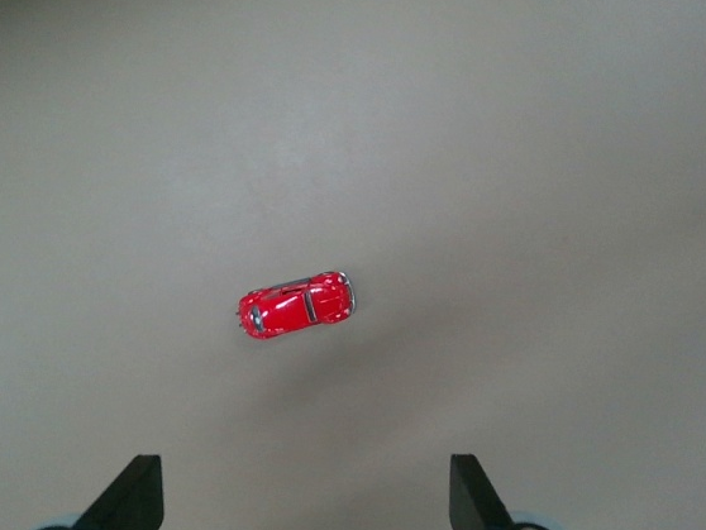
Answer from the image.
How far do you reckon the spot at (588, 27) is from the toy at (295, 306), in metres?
Approx. 0.387 metres.
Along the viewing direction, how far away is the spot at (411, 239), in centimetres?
Approx. 48.7 centimetres.
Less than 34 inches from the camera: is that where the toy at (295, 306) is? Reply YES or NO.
YES.
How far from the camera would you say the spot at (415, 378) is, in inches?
Approx. 19.7 inches.
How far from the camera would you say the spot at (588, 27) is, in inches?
Approx. 18.9 inches.
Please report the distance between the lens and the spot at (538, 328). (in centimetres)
Approx. 50.5 centimetres.
